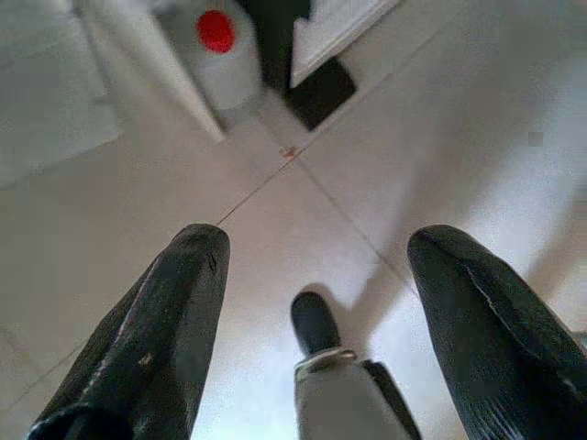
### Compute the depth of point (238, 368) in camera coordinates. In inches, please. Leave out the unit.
25.5

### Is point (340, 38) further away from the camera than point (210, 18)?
yep

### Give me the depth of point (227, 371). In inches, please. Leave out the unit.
25.4

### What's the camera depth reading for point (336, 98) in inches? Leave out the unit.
27.1

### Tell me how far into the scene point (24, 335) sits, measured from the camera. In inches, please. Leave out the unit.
25.8

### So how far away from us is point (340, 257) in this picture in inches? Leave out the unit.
26.7

